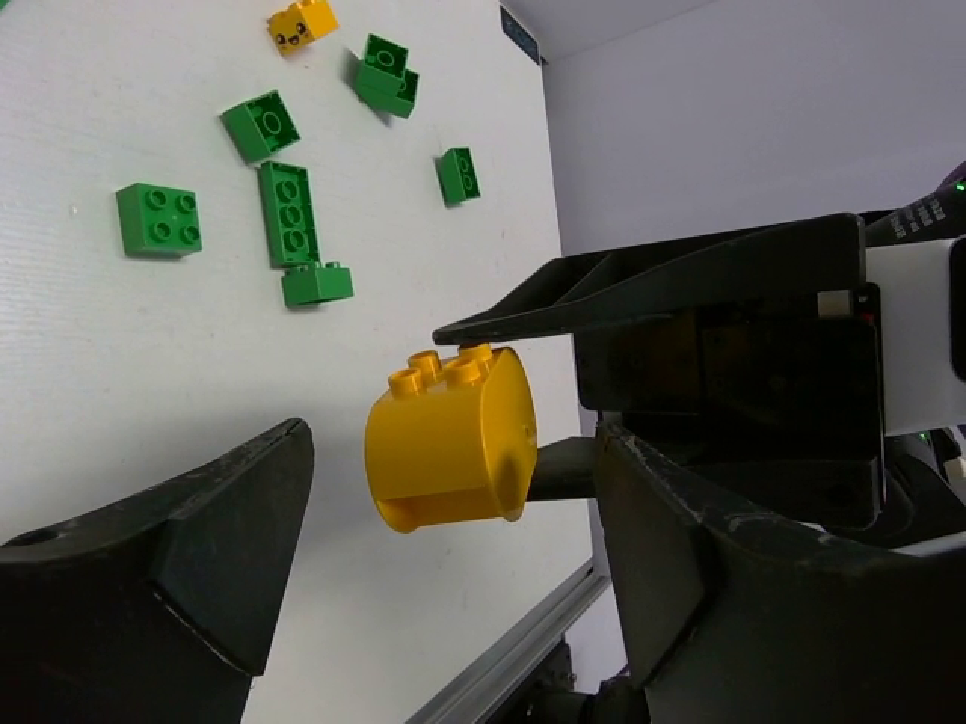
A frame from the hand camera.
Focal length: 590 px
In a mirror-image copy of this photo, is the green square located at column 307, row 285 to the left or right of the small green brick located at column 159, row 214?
left

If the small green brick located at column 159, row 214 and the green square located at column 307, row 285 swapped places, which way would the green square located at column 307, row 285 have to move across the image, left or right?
left

